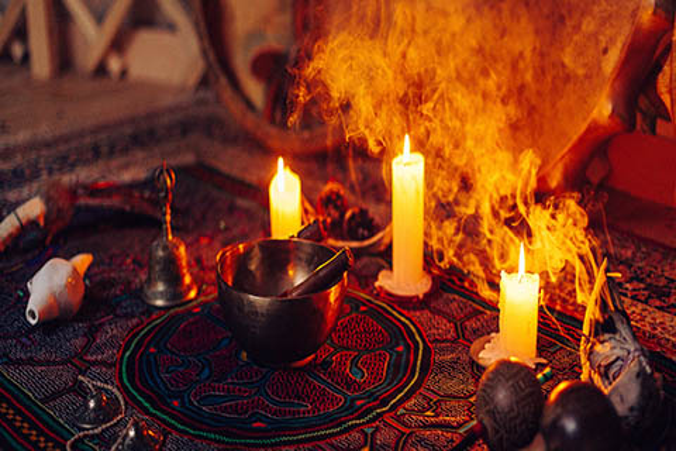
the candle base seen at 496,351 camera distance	1.2 m.
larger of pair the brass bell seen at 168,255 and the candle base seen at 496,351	The brass bell.
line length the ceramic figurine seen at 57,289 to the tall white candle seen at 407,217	0.4 m.
